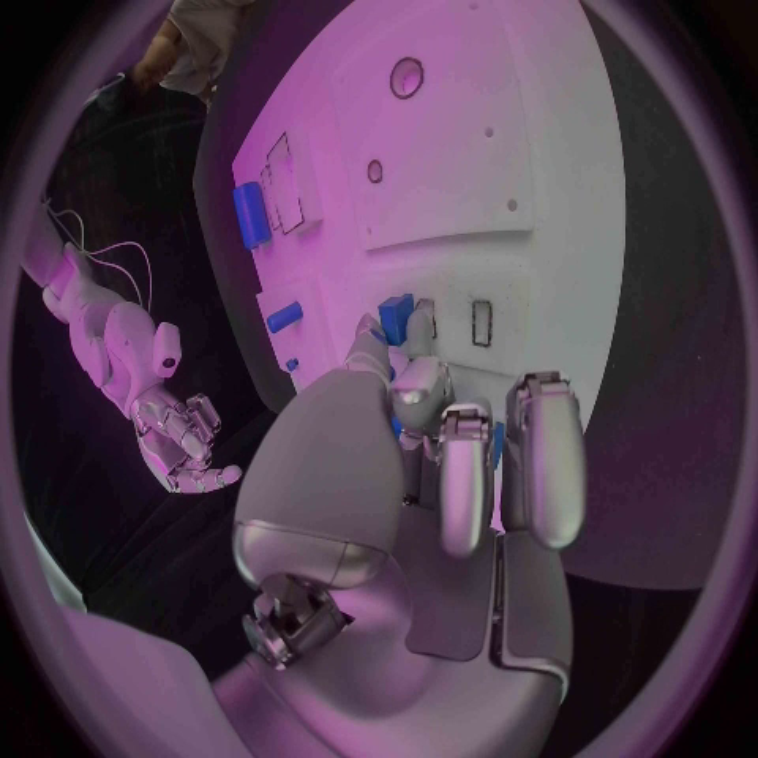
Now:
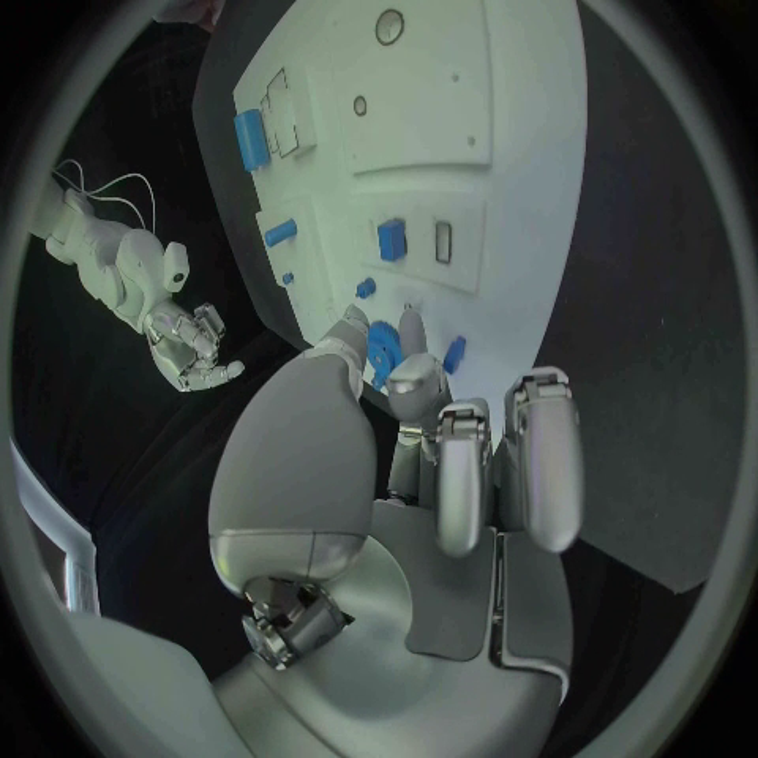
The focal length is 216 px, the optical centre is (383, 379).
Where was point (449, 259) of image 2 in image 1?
[488, 342]
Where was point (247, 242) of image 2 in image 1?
[248, 324]
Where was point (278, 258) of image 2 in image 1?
[282, 343]
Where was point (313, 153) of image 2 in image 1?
[319, 229]
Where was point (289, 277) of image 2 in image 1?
[294, 362]
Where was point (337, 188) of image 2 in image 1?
[348, 267]
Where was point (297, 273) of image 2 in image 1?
[303, 359]
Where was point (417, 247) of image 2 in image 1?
[449, 329]
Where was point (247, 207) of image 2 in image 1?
[247, 288]
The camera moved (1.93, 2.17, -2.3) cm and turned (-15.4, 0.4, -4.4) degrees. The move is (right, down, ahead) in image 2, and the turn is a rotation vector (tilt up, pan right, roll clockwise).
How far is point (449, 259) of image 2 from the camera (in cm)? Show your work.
In image 1: (488, 342)
Lens distortion: too large to triangulate
Estimated depth: about 13.5 cm
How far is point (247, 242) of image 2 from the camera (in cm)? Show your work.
In image 1: (248, 324)
Lens distortion: too large to triangulate
Estimated depth: about 34.0 cm
